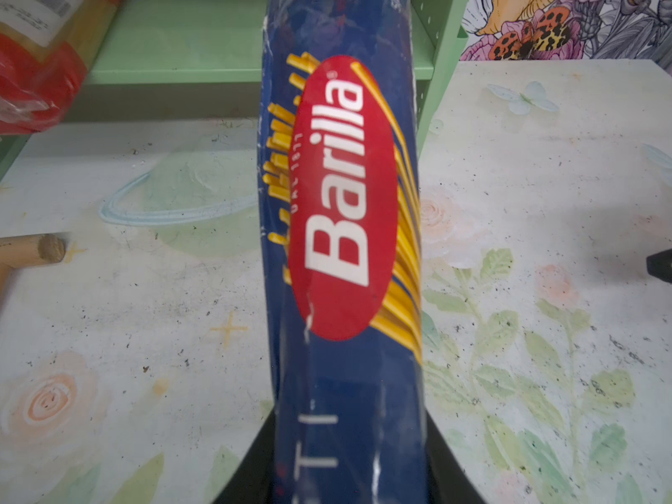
Work out how far point (400, 208) is from the camera's viewpoint. -> 2.9 inches
What's the camera's distance to point (627, 405)? -> 9.4 inches
Find out if point (637, 338) is farther than 20 inches from the camera
Yes or no? -> no
Give me the direct distance from point (400, 208) to point (553, 357). -> 11.0 inches
Between point (553, 357) and point (439, 135), which is further from where the shot was taken? -> point (439, 135)
